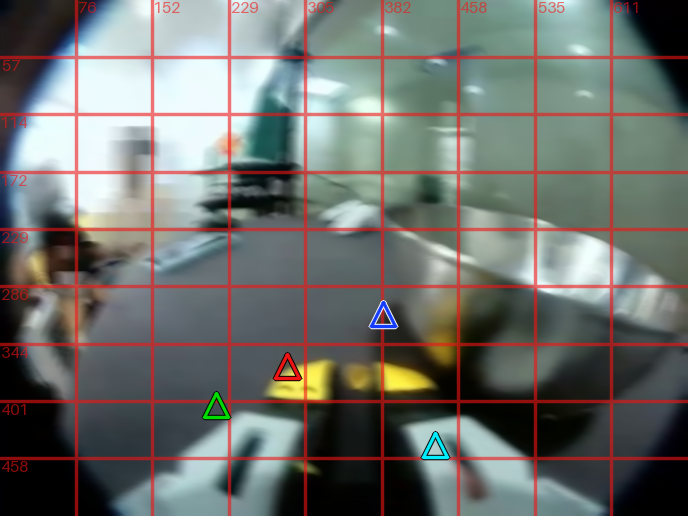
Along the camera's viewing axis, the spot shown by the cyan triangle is 4 cm out.
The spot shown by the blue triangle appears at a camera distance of 18 cm.
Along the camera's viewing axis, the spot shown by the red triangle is 12 cm out.
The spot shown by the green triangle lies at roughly 8 cm from the camera.
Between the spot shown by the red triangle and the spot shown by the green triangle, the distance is 5 cm.
